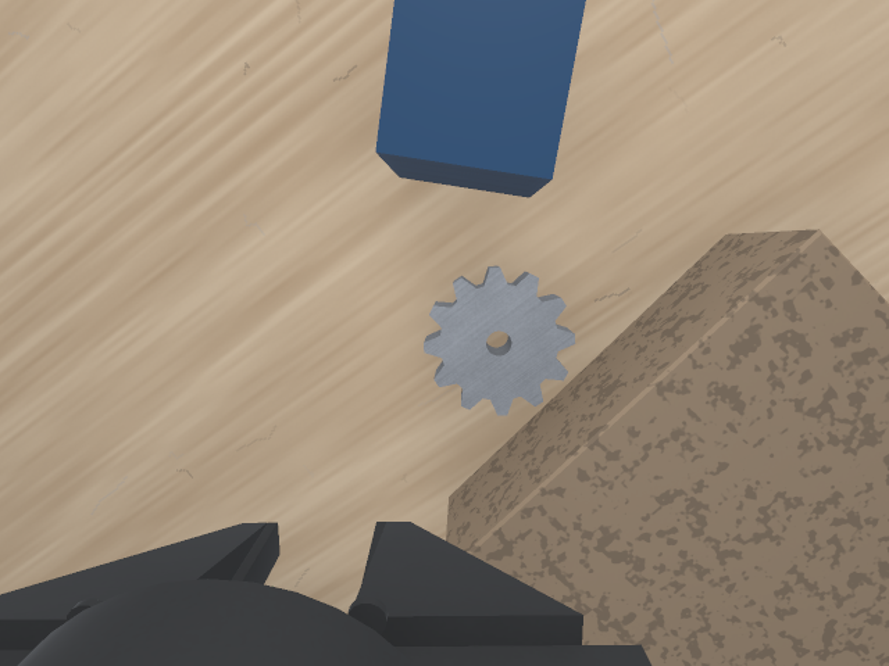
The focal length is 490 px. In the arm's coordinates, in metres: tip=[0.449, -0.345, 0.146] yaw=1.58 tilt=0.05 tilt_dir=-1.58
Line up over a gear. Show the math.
Gear: at (504, 361)
Spot straight below the gripper: (372, 445)
Offset right in the picture ≈ 0.043 m
Offset up in the picture ≈ 0.032 m
Picture right, in the arm's axes = (cos(yaw), sin(yaw)) = (cos(1.58), sin(1.58)) = (-0.009, 1.000)
Picture up, in the arm's axes = (-sin(yaw), cos(yaw)) = (-1.000, -0.009)
Move = offset right × picture right + offset up × picture up = 0.043 × (-0.009, 1.000) + 0.032 × (-1.000, -0.009) = (-0.032, 0.043) m
Goal = tip + move = (0.449, -0.345) + (-0.032, 0.043) = (0.417, -0.302) m
Distance to move = √((-0.032)² + 0.043²) = 0.054 m
Already lined up (within 0.02 m)? 0.054 ≥ 0.02, so no
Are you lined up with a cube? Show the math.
Cube: at (478, 90)
Spot straight below the gripper: (372, 445)
Offset right in the picture ≈ 0.034 m
Offset up in the picture ≈ 0.099 m
Picture right, in the arm's axes = (cos(yaw), sin(yaw)) = (cos(1.58), sin(1.58)) = (-0.009, 1.000)
Picture up, in the arm's axes = (-sin(yaw), cos(yaw)) = (-1.000, -0.009)
Move = offset right × picture right + offset up × picture up = 0.034 × (-0.009, 1.000) + 0.099 × (-1.000, -0.009) = (-0.099, 0.033) m
Goal = tip + move = (0.449, -0.345) + (-0.099, 0.033) = (0.350, -0.312) m
Distance to move = √((-0.099)² + 0.033²) = 0.104 m
Lined up (within 0.02 m)? 0.104 ≥ 0.02, so no
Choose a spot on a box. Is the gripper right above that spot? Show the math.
Box: at (713, 469)
Spot straight below the gripper: (372, 445)
Offset right in the picture ≈ 0.091 m
Offset up in the picture ≈ 0.012 m (as if seen from straight overhead; perspective puts the point's pixel below the landing spot)
Picture right, in the arm's axes = (cos(yaw), sin(yaw)) = (cos(1.58), sin(1.58)) = (-0.009, 1.000)
Picture up, in the arm's axes = (-sin(yaw), cos(yaw)) = (-1.000, -0.009)
Move = offset right × picture right + offset up × picture up = 0.091 × (-0.009, 1.000) + 0.012 × (-1.000, -0.009) = (-0.013, 0.091) m
Goal = tip + move = (0.449, -0.345) + (-0.013, 0.091) = (0.436, -0.254) m
Distance to move = √((-0.013)² + 0.091²) = 0.092 m
Lined up (within 0.02 m)? 0.092 ≥ 0.02, so no
